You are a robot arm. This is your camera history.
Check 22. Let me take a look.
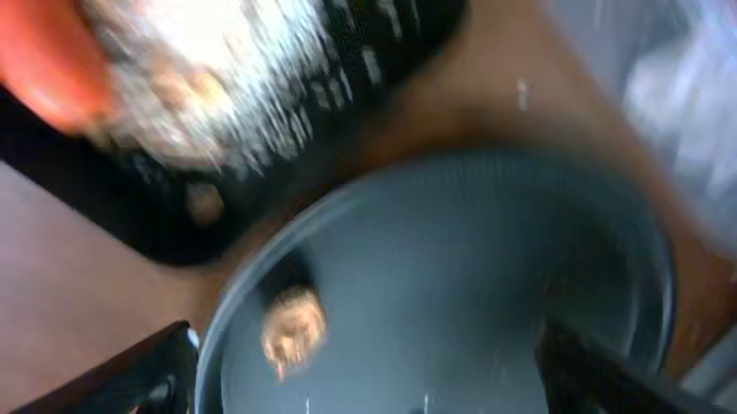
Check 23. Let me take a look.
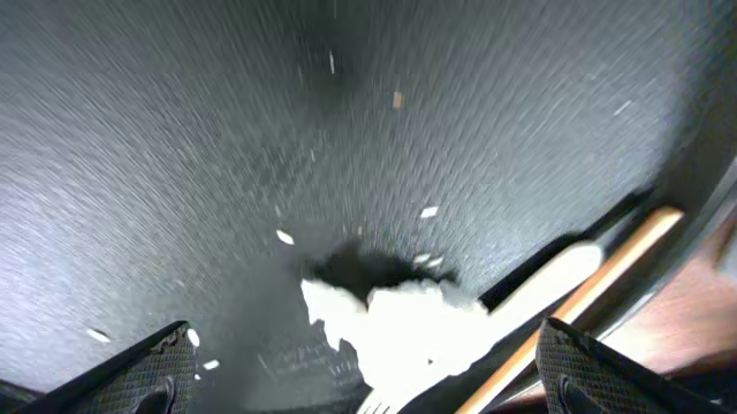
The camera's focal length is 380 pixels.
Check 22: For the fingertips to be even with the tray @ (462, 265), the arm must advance 141 millimetres.
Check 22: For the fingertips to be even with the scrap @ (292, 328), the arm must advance 107 millimetres.
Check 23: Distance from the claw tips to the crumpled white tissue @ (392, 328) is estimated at 76 millimetres.
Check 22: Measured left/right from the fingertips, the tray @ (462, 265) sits 63 millimetres to the right.
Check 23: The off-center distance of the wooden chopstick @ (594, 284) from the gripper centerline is 104 millimetres to the right.
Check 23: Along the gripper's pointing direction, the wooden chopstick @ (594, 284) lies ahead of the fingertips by 68 millimetres.
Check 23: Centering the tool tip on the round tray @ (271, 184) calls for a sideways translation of 34 millimetres to the left.
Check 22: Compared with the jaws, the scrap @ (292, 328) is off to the left.
